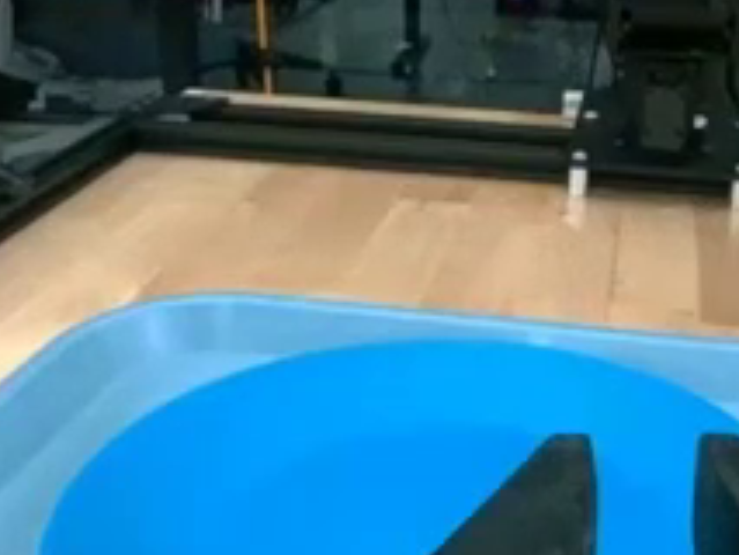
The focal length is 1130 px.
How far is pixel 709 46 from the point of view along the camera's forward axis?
27.77 inches

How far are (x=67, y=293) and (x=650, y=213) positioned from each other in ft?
1.162

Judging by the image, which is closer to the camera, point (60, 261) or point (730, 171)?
point (60, 261)

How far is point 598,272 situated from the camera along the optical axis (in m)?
0.617

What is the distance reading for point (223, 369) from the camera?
1.663 ft

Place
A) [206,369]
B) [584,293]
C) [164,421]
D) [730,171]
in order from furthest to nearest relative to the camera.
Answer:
[730,171], [584,293], [206,369], [164,421]

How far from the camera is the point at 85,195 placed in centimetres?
73.0

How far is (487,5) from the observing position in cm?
350.2

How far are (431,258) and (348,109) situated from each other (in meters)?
0.280

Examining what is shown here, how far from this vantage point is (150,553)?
1.227 ft

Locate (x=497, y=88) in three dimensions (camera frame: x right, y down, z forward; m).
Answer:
(0.399, -0.575, 3.412)

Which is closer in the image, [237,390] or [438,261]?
[237,390]

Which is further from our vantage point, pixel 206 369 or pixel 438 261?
pixel 438 261

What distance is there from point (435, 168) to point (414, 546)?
43.7 cm

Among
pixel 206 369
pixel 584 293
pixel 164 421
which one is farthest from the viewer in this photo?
pixel 584 293

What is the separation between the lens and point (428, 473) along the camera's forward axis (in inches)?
16.65

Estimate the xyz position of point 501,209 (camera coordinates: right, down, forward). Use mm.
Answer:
(86, -43, 716)

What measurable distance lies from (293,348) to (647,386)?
16.3 centimetres

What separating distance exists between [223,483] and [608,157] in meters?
0.420

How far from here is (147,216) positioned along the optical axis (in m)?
0.698

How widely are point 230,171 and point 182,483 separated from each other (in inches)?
15.74

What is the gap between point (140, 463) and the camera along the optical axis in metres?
0.408

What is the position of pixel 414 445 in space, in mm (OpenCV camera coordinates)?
(19, 66, 441)
